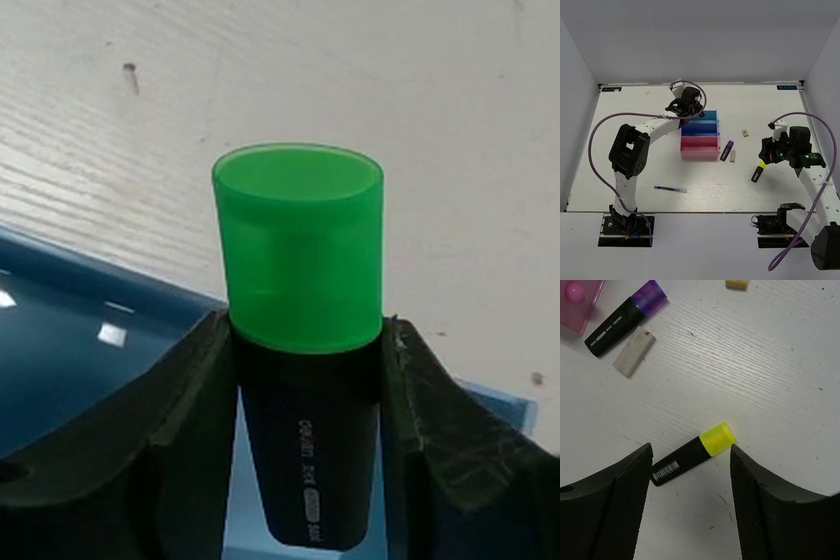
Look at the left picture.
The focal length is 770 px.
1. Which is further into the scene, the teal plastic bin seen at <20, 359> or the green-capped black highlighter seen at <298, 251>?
The teal plastic bin
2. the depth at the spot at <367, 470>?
About 15.0 centimeters
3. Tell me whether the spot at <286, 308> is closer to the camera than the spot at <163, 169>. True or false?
True
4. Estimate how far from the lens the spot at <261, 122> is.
About 26.7 centimeters
